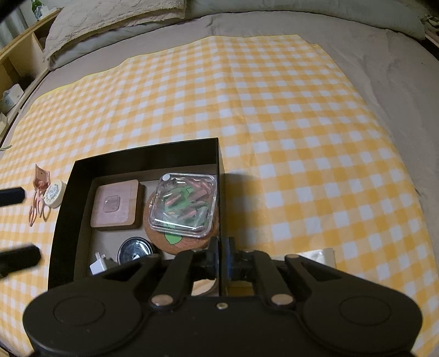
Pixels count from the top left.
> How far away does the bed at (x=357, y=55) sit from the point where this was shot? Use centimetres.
approximately 39.3 cm
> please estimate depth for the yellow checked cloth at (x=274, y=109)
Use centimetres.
approximately 31.0 cm
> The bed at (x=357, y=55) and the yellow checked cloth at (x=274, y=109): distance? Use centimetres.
approximately 39.5 cm
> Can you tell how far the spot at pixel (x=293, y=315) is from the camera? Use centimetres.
approximately 4.8 cm
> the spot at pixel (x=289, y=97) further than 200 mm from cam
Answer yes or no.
yes
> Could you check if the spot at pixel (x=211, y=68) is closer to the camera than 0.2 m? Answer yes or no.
no
